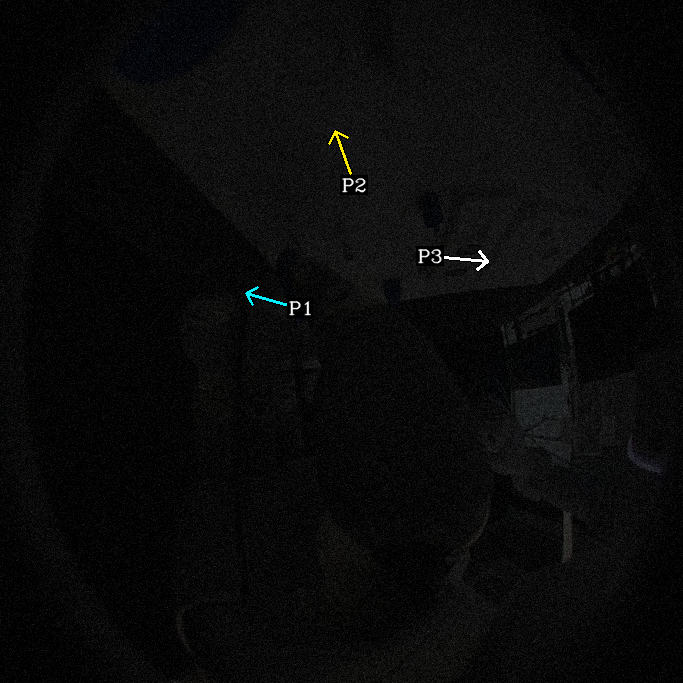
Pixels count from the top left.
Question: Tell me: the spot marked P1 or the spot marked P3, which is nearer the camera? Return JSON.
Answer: {"estimate": "spot marked P3"}

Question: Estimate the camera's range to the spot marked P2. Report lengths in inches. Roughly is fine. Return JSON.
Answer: {"estimate_in": 3}

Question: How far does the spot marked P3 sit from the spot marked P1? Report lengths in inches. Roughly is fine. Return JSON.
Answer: {"estimate_in": 11}

